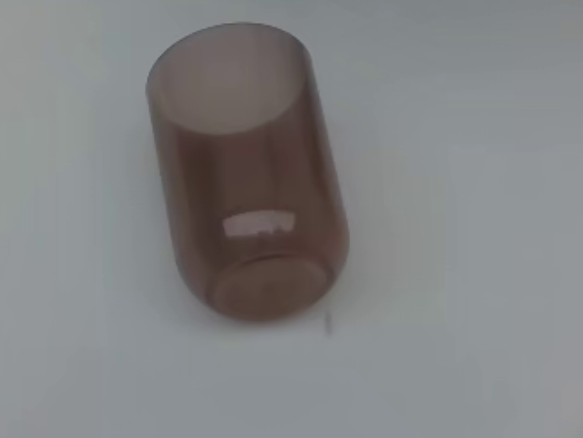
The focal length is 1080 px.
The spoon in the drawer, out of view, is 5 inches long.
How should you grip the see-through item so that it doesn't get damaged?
Gently, around its sides
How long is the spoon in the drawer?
5 inches
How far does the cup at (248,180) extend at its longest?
approx. 11.9 cm
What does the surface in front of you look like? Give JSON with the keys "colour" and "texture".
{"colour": "light grey", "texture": "smooth"}
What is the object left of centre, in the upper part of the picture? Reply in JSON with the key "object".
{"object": "cup"}
